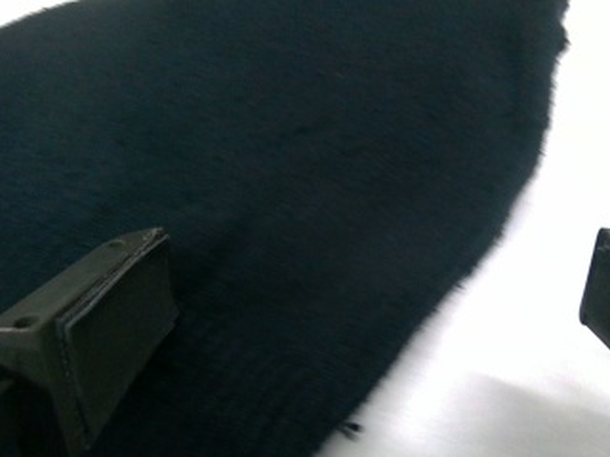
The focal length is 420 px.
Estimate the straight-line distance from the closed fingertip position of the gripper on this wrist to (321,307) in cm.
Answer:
2.3

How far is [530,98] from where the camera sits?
0.18m

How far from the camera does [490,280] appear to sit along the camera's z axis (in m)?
0.14

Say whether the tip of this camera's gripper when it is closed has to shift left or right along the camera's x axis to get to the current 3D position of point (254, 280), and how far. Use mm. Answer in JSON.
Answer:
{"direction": "left", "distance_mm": 33}

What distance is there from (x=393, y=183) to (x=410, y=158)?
0.01 meters

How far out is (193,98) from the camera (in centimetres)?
16.7

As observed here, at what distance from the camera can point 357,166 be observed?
0.15m

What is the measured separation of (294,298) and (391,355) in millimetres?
32

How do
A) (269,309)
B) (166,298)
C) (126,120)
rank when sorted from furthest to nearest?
(126,120) → (269,309) → (166,298)

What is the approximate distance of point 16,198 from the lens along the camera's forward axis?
13.5 cm

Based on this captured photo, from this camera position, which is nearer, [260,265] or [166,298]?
[166,298]

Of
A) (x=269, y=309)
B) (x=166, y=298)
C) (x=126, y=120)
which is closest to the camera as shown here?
(x=166, y=298)

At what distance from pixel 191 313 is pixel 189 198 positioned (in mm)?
42

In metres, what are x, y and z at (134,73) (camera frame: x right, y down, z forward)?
(-0.068, -0.062, 0.172)

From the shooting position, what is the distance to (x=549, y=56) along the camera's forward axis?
0.19m

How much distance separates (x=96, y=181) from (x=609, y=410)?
174 mm

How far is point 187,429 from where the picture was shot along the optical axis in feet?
0.32

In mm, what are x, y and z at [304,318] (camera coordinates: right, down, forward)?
(0, 25, 116)

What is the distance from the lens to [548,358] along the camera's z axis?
0.407 ft

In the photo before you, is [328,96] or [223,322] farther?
[328,96]

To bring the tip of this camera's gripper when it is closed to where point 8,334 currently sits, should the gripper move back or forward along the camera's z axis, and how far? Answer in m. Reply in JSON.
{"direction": "back", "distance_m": 0.051}

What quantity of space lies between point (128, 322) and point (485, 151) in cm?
14.5

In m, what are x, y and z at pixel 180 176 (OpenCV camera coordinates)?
(-0.042, -0.018, 0.144)

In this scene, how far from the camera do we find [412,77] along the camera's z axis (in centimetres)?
17.3

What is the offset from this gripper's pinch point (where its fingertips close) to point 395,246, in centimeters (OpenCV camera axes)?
(1.1, 0.0, 2.6)

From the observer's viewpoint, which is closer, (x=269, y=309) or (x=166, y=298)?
(x=166, y=298)
